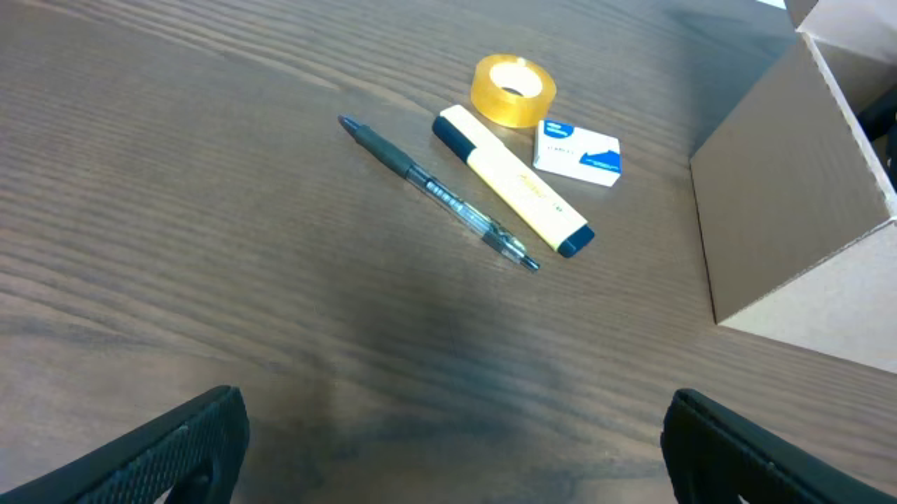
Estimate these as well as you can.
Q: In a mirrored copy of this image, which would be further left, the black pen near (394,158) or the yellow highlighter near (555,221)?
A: The yellow highlighter
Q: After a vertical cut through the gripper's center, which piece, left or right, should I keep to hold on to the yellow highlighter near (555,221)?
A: Right
